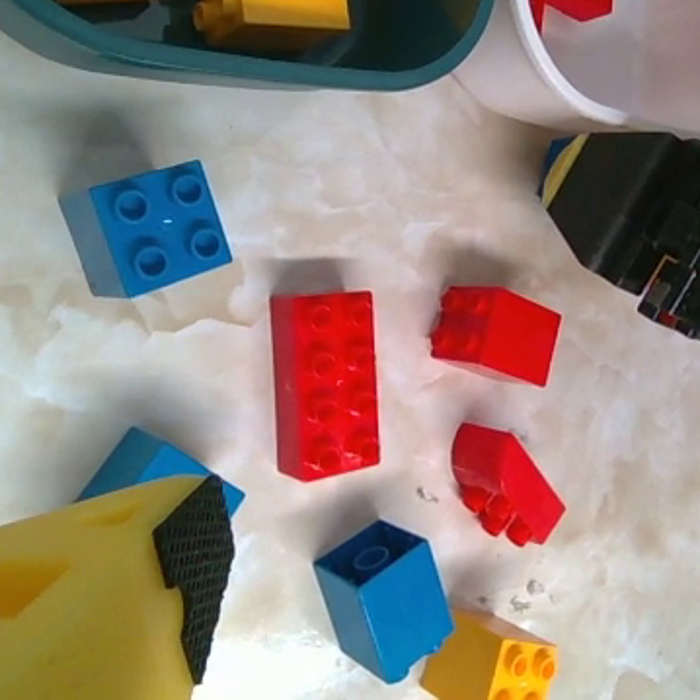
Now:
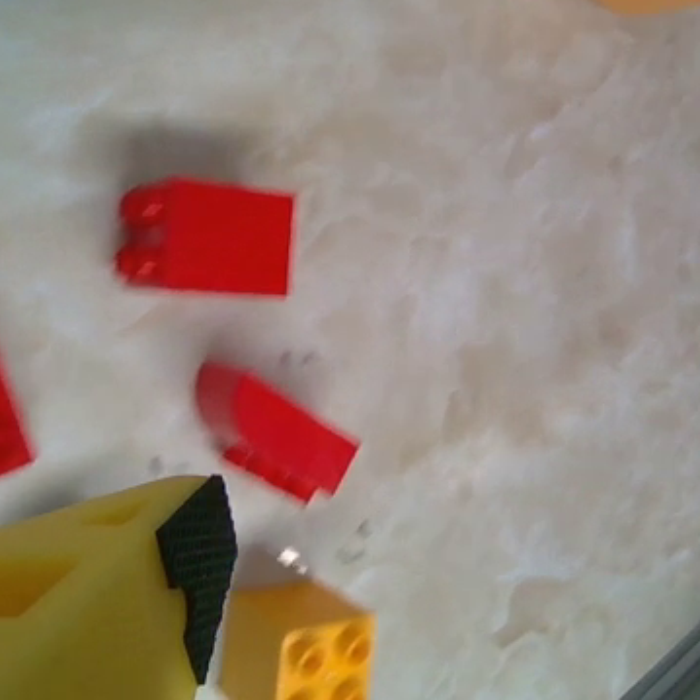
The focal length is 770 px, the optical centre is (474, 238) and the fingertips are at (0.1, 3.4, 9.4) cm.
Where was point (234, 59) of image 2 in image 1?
[520, 210]
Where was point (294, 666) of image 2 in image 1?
[507, 667]
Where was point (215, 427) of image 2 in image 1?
[462, 473]
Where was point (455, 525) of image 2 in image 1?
[589, 604]
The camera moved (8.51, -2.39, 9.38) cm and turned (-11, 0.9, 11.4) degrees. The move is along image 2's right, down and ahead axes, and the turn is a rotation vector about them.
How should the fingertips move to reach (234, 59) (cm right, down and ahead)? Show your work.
Same point in image 1: (520, 210)
Lens distortion: small
Corrected for the turn = (520, 210) rotated by (11, -0.9, -11.4) degrees = (487, 52)
Parallax in x = 487 - 234 = 253 px
Pixels from centre = 487 - 474 = 13 px
Depth = (focal length × move right - pixels from centre × move ahead) / parallax = (770 × 8.51 - 13 × 9.38) / 253 = (6552.7 - 121.94) / 253 = 6430.76 / 253 = 25.4 cm
Right of the camera = (x - centre x) × depth / focal length = (234 - 474) × 25.4 / 770 = -7.9 cm
Down from the camera = (y - centre y) × depth / focal length = (59 - 238) × 25.4 / 770 = -5.9 cm
From the fingertips = (right, down, depth) - fingertips = (-7.9, -5.9, 25.4) - (0.1, 3.4, 9.4) = (-8.0, -9.3, 16.0) cm
Is that point where the fingertips would close? no
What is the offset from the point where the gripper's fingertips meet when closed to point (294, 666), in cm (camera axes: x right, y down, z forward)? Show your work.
Same point in image 1: (507, 667)
Lens distortion: small
Corrected for the turn = (507, 667) rotated by (11, -0.9, -11.4) degrees = (556, 478)
Parallax in x = 556 - 294 = 262 px
Pixels from centre = 556 - 474 = 82 px
Depth = (focal length × move right - pixels from centre × move ahead) / parallax = (770 × 8.51 - 82 × 9.38) / 262 = (6552.7 - 769.16) / 262 = 5783.54 / 262 = 22.1 cm
Right of the camera = (x - centre x) × depth / focal length = (294 - 474) × 22.1 / 770 = -5.2 cm
Down from the camera = (y - centre y) × depth / focal length = (666 - 238) × 22.1 / 770 = 12.3 cm
From the fingertips = (right, down, depth) - fingertips = (-5.2, 12.3, 22.1) - (0.1, 3.4, 9.4) = (-5.3, 8.9, 12.7) cm
Is that point where the fingertips would close? no
